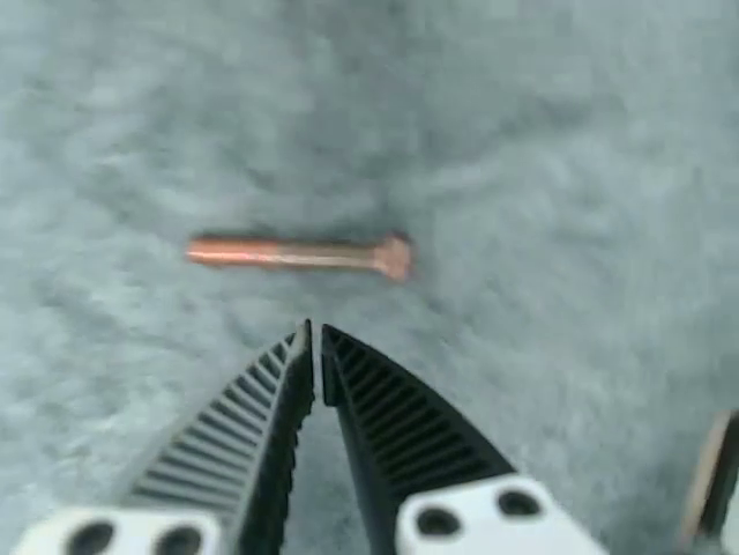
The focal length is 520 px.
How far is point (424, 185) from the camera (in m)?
0.18
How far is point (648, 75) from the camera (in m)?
0.16
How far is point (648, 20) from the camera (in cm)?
15.9
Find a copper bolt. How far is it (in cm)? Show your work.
Position in the image: (295, 252)
Opposite edges: (189, 240), (411, 258)
Apparent size = √((411 − 189)² + (258 − 240)²) = 223 px
True size ≈ 7.7 cm
Distance from the camera = focal length × true size / apparent size = 520 × 7.7 / 223 = 18.0 cm
